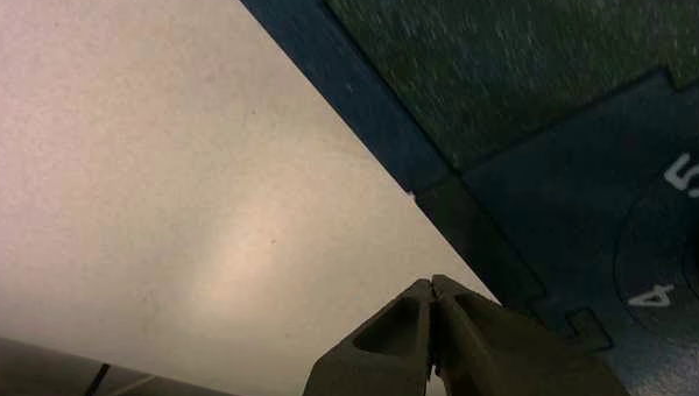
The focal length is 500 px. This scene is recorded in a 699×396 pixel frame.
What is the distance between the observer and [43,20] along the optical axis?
7.12 inches

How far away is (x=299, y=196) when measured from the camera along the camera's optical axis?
0.213m

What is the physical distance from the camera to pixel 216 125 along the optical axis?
0.197 m

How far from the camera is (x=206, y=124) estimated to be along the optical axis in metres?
0.197

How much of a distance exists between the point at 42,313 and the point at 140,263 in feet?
0.276

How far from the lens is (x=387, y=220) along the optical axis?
215mm

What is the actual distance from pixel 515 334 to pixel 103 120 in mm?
178

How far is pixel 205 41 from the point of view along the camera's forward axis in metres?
0.176

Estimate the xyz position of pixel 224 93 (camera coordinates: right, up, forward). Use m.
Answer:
(-0.045, 0.038, 0.188)

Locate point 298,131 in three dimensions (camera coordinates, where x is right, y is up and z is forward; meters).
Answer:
(-0.019, 0.026, 0.193)

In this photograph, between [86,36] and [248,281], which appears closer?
[86,36]

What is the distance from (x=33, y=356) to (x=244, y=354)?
16.7 centimetres

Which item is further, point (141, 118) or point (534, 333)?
point (141, 118)

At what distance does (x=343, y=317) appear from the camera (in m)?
0.260

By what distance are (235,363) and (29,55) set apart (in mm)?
192

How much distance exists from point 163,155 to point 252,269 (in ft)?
0.227

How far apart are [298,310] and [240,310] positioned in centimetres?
3.1

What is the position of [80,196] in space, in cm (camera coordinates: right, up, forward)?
(-11.7, 0.1, 23.1)

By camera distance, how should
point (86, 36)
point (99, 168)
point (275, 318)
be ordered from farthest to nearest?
point (275, 318) → point (99, 168) → point (86, 36)

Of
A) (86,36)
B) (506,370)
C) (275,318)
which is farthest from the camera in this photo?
(275,318)

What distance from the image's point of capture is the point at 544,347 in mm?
86

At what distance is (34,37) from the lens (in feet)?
0.609
